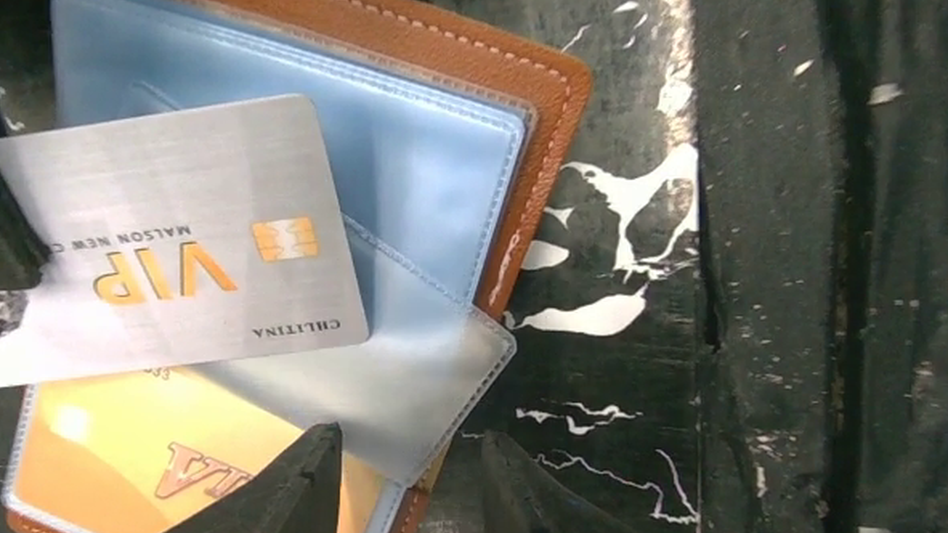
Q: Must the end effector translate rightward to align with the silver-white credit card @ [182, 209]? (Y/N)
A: N
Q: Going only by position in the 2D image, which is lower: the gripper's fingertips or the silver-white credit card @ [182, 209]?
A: The gripper's fingertips
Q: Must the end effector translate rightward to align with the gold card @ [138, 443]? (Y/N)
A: N
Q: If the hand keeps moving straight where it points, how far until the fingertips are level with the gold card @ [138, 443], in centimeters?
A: Approximately 0.7 cm
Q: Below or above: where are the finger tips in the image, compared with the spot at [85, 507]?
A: Above
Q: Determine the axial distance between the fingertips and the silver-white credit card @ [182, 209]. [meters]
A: Approximately 0.014 m
